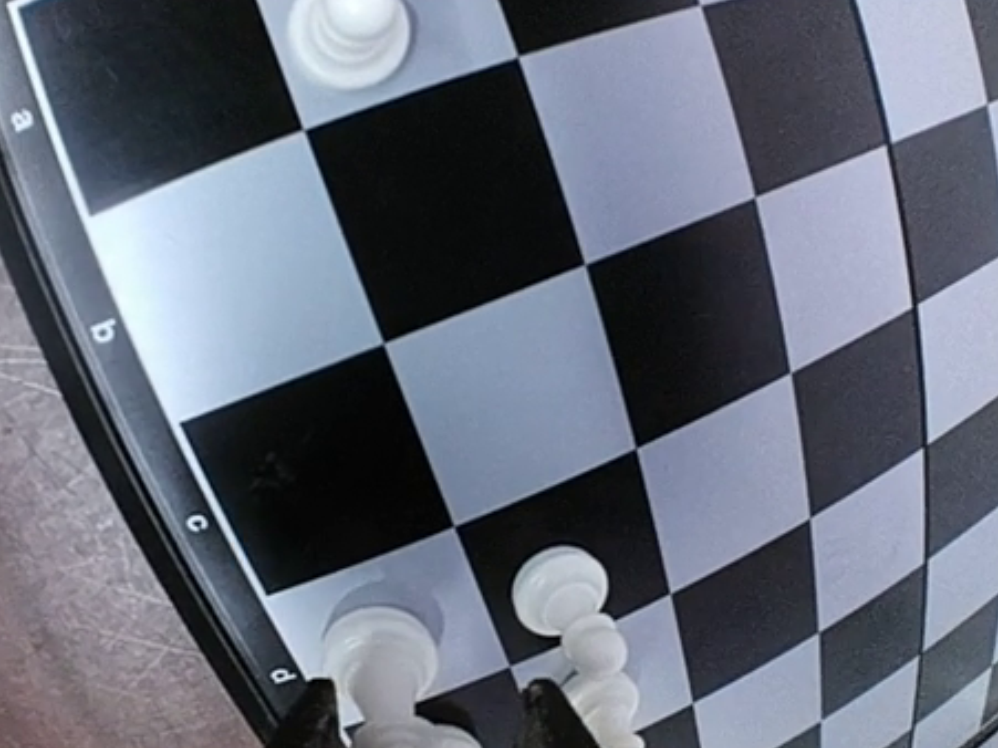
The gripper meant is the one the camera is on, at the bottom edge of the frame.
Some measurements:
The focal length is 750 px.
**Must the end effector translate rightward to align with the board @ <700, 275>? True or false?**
True.

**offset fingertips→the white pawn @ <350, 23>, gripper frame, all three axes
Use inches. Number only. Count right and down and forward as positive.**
(-0.3, -3.3, 0.7)

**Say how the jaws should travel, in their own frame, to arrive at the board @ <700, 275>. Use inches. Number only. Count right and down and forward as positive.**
(1.7, -1.9, 1.7)

